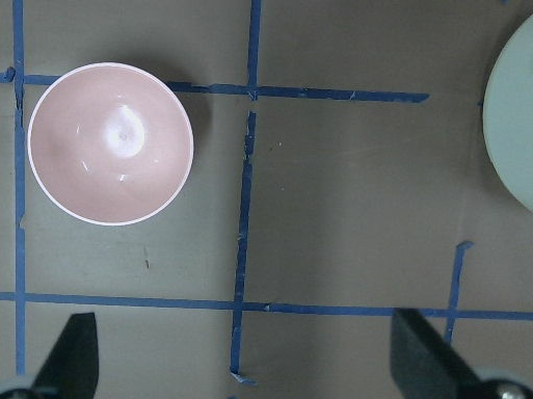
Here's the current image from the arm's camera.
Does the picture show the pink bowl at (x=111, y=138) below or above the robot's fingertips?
above
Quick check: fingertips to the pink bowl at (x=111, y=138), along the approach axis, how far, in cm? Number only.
34.1
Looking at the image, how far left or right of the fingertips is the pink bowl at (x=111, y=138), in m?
left: 0.107
